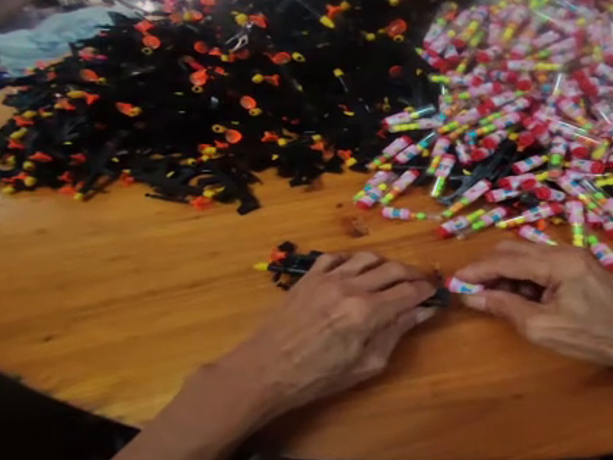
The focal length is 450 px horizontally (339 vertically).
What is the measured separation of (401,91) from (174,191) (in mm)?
262

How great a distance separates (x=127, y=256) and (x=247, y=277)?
12.2 cm

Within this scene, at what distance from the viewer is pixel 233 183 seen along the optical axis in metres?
0.473

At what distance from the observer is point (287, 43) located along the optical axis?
0.419 meters

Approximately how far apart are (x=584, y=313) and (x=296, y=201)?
296 mm

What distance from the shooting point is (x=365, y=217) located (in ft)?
1.345

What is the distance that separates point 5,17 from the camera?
187.7cm

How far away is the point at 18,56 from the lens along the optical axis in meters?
1.590

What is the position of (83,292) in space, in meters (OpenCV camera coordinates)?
(-0.169, 0.064, 0.431)

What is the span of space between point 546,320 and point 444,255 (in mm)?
131

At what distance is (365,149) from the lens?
1.501 ft

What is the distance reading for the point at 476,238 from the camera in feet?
1.169

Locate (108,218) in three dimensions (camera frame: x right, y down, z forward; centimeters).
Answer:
(-17.9, -1.8, 49.8)

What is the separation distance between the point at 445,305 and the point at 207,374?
15.3cm

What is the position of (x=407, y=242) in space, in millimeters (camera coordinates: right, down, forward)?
(86, 15, 375)

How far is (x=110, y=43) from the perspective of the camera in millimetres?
628

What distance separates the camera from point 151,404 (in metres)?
0.339
